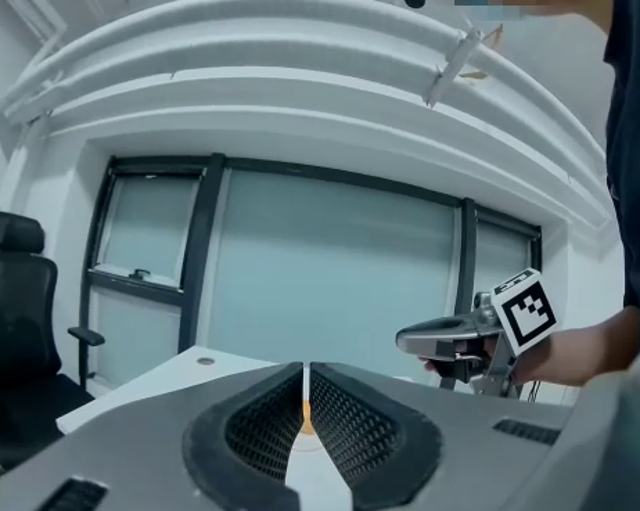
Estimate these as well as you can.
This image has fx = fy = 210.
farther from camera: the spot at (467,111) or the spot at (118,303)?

the spot at (118,303)

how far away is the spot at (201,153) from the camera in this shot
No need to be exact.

1154 mm

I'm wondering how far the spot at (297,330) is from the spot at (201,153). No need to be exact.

1283 mm

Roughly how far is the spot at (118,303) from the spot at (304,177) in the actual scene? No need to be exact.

1585 mm

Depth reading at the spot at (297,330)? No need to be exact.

1209 mm

